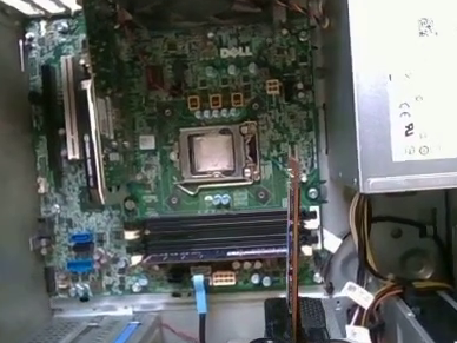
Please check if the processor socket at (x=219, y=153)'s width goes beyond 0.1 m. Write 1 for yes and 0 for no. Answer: 0
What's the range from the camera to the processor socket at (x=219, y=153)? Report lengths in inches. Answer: The camera is 15.4 in from the processor socket at (x=219, y=153).
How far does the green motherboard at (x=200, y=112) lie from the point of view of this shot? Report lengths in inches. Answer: 15.3 in from the camera.
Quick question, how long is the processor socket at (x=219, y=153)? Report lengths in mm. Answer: Around 67 mm, longest side.
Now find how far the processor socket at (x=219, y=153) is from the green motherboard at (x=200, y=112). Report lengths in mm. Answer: roughly 38 mm
